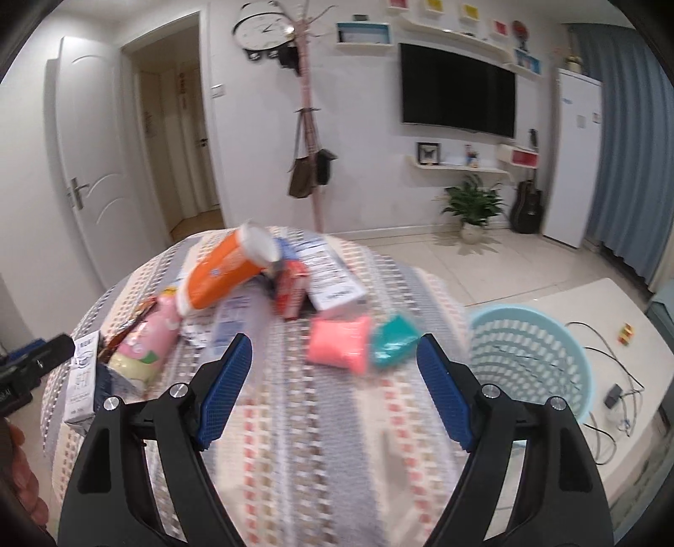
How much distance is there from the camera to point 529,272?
1.51 meters

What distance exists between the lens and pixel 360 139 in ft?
5.31

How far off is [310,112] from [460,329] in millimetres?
1453

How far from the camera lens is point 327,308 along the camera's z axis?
246 mm

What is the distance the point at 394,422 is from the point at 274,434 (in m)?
0.10

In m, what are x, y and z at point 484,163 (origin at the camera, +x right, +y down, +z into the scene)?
(1.219, -0.918, 1.764)

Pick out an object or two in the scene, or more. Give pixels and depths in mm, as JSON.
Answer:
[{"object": "worktop", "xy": [337, 442], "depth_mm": 173}, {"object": "orange tube", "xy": [219, 274], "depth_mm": 235}]

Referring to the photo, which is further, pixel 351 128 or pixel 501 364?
pixel 351 128

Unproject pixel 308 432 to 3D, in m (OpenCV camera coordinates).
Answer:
(-0.023, 0.128, 0.180)

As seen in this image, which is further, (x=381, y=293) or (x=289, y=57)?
(x=289, y=57)

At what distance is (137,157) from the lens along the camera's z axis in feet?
5.10

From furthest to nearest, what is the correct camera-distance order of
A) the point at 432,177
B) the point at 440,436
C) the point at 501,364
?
the point at 432,177
the point at 501,364
the point at 440,436

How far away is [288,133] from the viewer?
1.54m

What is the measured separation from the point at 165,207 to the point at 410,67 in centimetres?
280.2

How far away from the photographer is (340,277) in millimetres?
288

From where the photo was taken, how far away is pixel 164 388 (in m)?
0.21

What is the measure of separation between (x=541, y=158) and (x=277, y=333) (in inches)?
108.15

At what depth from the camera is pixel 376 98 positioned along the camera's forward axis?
1.46 meters
